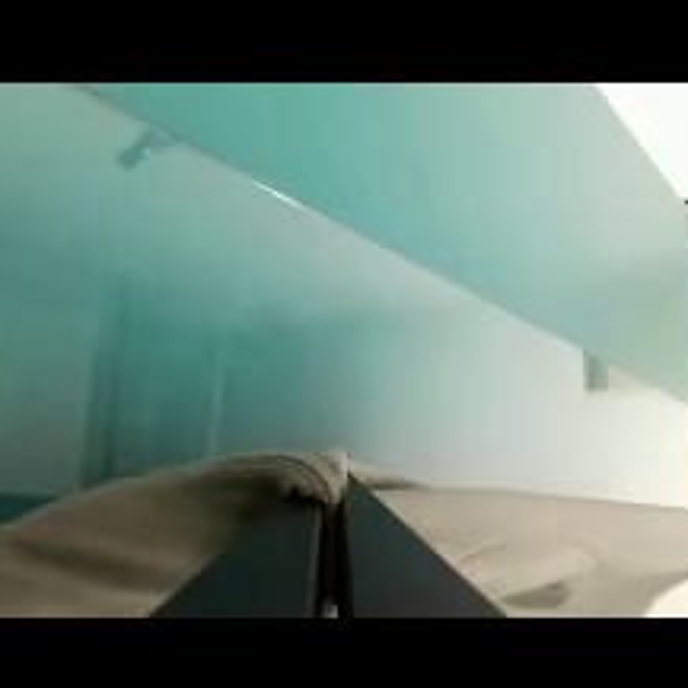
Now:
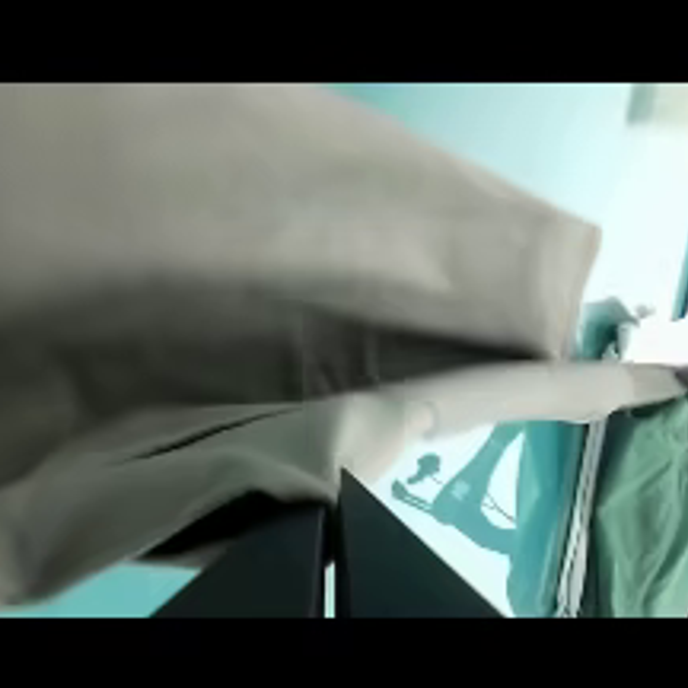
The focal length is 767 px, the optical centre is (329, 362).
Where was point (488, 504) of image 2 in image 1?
out of view
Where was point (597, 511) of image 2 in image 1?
out of view
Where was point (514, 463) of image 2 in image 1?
out of view
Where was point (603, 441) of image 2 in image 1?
out of view
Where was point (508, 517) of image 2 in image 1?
out of view
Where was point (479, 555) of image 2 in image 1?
out of view
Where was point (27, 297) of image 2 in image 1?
out of view
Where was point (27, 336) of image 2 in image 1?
out of view
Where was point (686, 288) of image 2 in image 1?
out of view
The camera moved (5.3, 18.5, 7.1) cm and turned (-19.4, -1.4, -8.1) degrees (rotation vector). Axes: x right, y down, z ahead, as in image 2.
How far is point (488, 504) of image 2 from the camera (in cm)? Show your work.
Same point in image 1: out of view, so can't triangulate
Depth by eye ≈ 67.1 cm
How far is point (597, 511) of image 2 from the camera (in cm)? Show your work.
Same point in image 1: out of view, so can't triangulate
Depth by eye ≈ 79.9 cm
